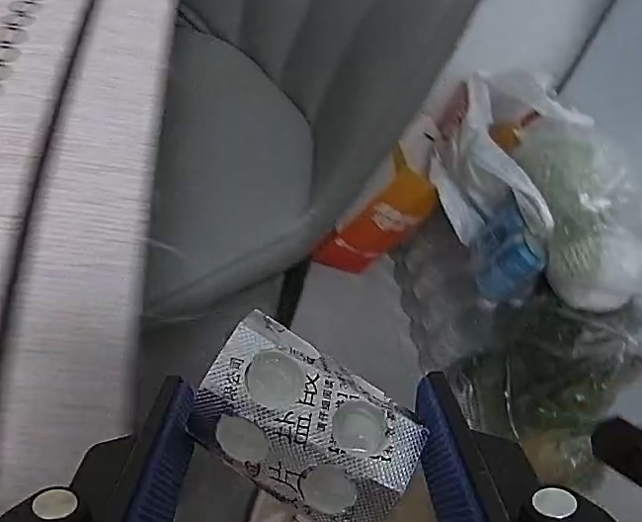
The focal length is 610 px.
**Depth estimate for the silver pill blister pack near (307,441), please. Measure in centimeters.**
Close to 10.4 centimeters.

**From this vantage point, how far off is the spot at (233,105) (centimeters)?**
Its depth is about 66.6 centimeters.

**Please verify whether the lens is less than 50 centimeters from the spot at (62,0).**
Yep

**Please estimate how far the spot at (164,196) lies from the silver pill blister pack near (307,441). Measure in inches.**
Somewhere around 19.4 inches.

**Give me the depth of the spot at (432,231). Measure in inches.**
It's about 41.2 inches away.

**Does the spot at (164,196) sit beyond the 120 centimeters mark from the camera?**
Nope

